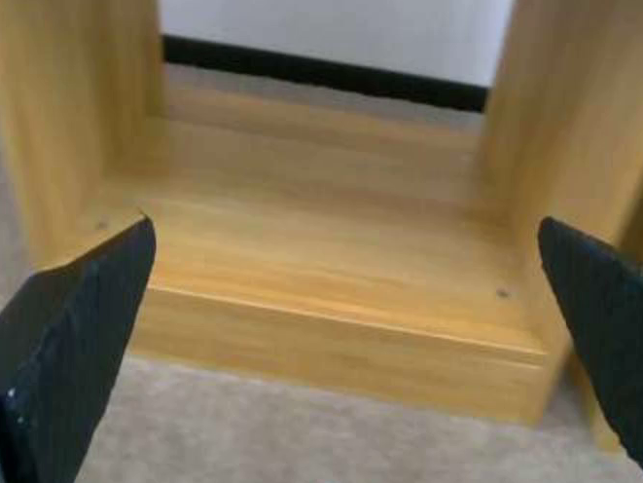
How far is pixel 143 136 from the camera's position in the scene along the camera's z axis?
0.629 meters

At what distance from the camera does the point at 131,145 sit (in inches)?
24.06

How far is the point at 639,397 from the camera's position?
0.091 meters

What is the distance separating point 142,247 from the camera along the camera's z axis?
0.116m

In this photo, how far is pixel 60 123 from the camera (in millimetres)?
449
